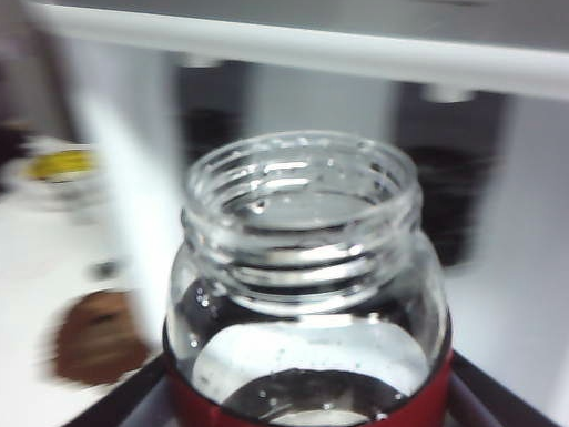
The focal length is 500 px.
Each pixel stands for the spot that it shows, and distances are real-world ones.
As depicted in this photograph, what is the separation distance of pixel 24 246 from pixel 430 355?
47.2 centimetres

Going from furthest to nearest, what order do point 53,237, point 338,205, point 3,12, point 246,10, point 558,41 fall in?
point 3,12 > point 53,237 > point 246,10 > point 558,41 > point 338,205

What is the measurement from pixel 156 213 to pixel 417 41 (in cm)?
19.8

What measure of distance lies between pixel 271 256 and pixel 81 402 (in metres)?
0.290

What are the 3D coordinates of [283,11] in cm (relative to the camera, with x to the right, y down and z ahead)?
(0.0, -6.7, 17.0)

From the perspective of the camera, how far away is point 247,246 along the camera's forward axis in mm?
92

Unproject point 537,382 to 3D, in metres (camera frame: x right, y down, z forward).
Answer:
(0.115, 0.077, 0.225)

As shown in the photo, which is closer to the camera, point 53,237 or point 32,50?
point 53,237

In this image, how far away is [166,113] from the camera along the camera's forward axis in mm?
271

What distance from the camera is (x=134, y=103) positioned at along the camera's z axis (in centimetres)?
26.4

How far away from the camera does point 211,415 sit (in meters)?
0.090

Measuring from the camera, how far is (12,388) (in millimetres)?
338

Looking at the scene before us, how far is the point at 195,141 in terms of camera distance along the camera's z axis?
0.769ft

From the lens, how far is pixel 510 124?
0.620 feet

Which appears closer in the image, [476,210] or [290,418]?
[290,418]

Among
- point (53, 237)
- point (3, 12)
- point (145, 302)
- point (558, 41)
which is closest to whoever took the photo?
point (558, 41)

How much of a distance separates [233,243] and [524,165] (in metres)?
0.148

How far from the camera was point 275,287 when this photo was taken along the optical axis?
0.092 metres

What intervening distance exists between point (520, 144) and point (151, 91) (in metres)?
0.178

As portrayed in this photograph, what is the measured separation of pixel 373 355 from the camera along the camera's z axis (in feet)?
0.302

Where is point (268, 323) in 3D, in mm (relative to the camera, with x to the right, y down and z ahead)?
(-3, 20, 93)

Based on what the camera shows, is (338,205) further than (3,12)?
No

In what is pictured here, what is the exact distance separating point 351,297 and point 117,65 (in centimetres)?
20.3
